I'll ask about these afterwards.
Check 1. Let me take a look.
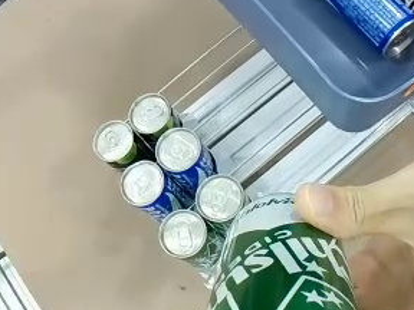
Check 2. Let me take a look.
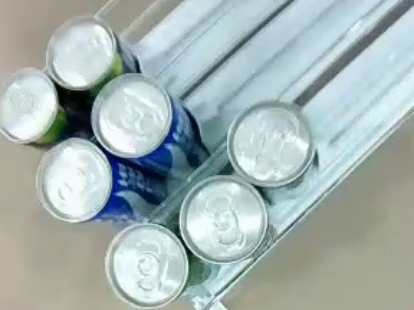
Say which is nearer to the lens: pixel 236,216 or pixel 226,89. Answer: Should be pixel 236,216.
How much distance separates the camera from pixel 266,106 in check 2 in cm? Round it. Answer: The depth is 31 cm.
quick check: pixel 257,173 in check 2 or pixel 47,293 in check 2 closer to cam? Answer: Should be pixel 257,173 in check 2.
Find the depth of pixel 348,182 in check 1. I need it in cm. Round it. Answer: Estimated at 66 cm.
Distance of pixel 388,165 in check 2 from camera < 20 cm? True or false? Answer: false
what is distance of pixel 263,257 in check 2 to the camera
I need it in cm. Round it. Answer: Approximately 43 cm.
